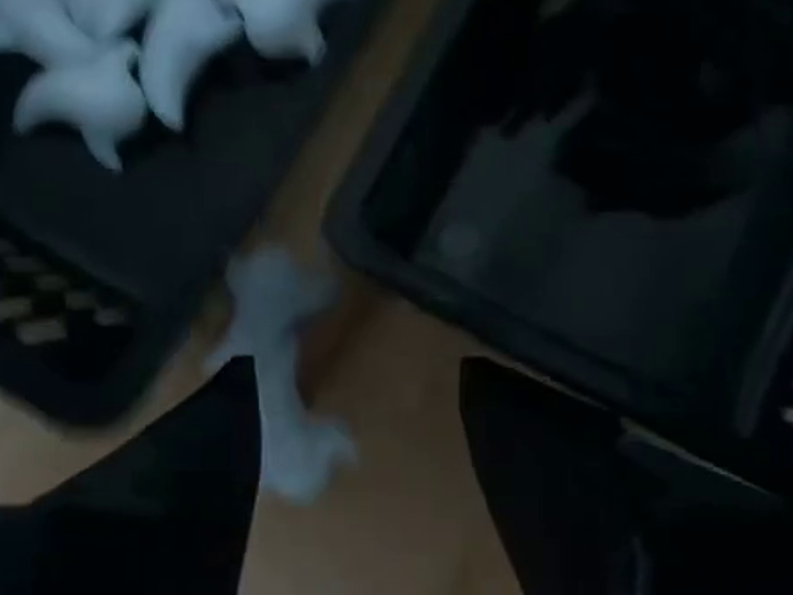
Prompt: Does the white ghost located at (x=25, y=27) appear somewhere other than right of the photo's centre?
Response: yes

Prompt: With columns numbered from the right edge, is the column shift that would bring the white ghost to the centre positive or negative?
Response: negative

